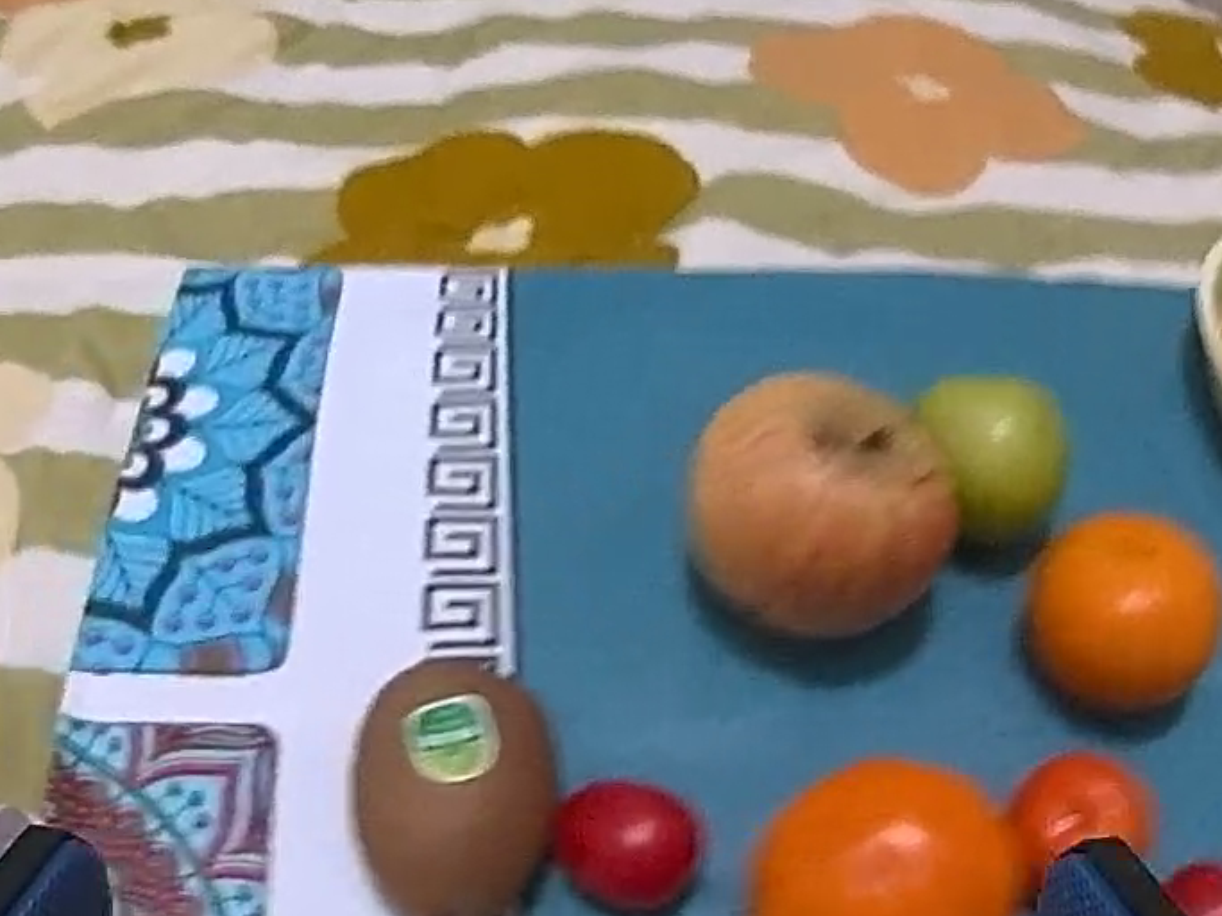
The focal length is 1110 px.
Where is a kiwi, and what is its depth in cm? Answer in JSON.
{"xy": [455, 795], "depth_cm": 23.9}
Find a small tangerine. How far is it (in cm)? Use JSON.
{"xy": [1081, 804], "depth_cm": 24.3}
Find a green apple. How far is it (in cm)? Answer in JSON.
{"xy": [1001, 455], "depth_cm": 29.8}
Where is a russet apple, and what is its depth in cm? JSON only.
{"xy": [822, 505], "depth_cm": 26.3}
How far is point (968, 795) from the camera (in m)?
0.230
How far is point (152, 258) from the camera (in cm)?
72.4
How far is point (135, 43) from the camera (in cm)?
87.9
